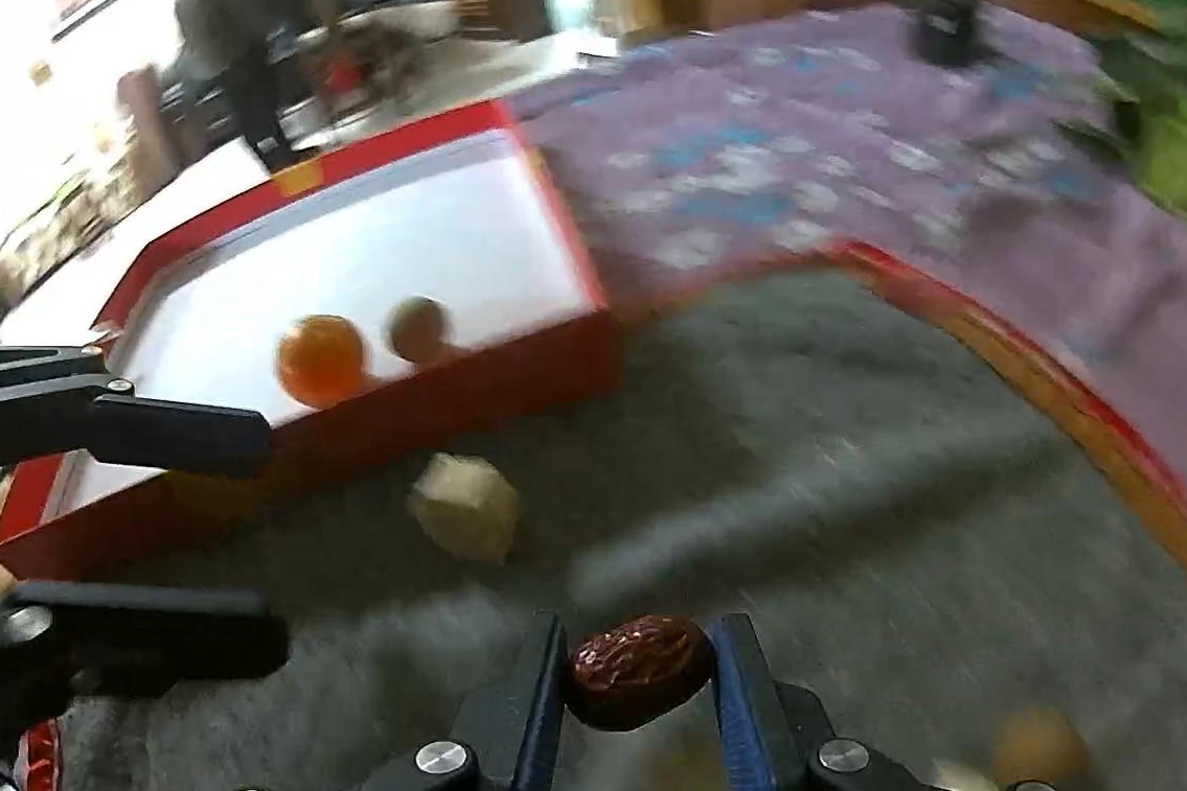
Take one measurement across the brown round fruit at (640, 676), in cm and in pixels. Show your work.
True size: about 1.8 cm
Endpoints: (614, 629), (661, 714)
Size in pixels = sqrt((661 - 614)^2 + (714 - 629)^2) = 97 px
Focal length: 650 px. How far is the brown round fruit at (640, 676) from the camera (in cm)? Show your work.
Distance = focal length * true size / size in pixels = 650 * 1.8 / 97 = 12.1 cm
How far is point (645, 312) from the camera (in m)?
0.220
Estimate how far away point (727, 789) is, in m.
0.126
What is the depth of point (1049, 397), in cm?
16.2
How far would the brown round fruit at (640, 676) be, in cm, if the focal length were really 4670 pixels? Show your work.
Distance = focal length * true size / size in pixels = 4670 * 1.8 / 97 = 86.7 cm
